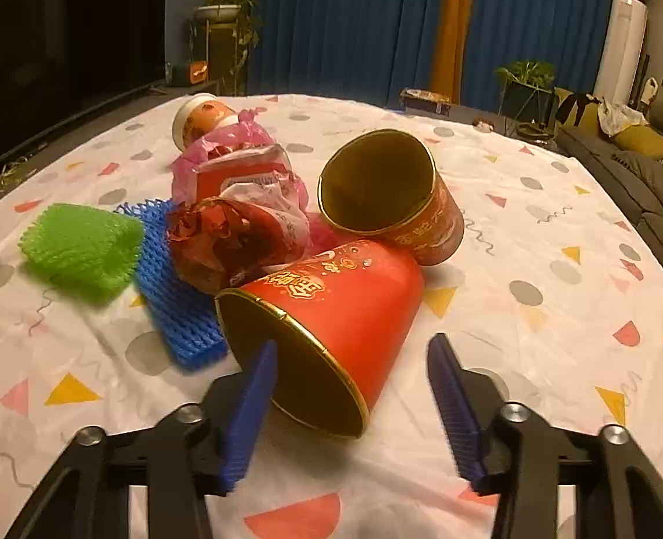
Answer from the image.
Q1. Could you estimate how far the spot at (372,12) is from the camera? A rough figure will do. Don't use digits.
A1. two hundred fifty-five centimetres

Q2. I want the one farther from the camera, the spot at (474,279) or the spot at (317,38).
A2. the spot at (317,38)

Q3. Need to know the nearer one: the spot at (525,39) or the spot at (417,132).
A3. the spot at (417,132)

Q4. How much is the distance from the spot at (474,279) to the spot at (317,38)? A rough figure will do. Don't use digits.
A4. three hundred thirty-one centimetres

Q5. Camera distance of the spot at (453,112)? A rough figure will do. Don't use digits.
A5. one hundred seventy-one centimetres

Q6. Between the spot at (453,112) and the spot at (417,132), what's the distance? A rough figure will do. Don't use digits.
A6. one hundred forty-six centimetres

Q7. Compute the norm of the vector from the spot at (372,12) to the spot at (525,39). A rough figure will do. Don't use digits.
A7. one hundred thirty-eight centimetres

